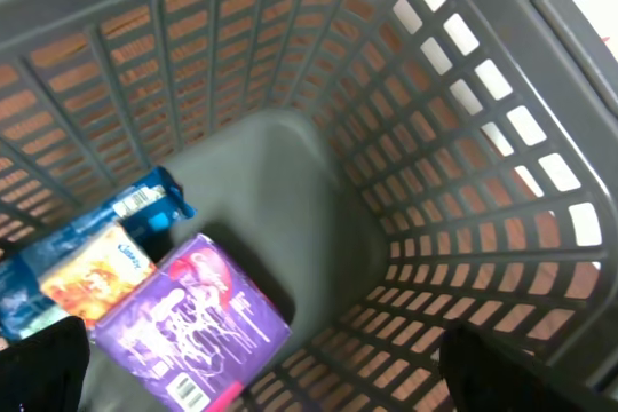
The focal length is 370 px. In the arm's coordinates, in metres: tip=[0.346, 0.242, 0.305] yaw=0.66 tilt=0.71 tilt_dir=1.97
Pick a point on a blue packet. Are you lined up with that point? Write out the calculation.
Blue packet: pixel (149, 206)
Spot straight below the gripper: (202, 304)
Error right in the image: about -0.052 m
Error up in the image: about 0.087 m
Image right, in the arm's axes = (cos(yaw), sin(yaw)) = (cos(0.66), sin(0.66)) = (0.790, 0.613)
Image up, in the arm's axes = (-sin(yaw), cos(yaw)) = (-0.613, 0.790)
Move = error right * image right + error up * image up = -0.052 * (0.790, 0.613) + 0.087 * (-0.613, 0.790) = (-0.094, 0.037) m
New position = tip + move = (0.346, 0.242) + (-0.094, 0.037) = (0.252, 0.279) m
Length of the move = sqrt((-0.094)^2 + 0.037^2) = 0.101 m
Lined up (within 0.02 m)? 0.101 >= 0.02, so no
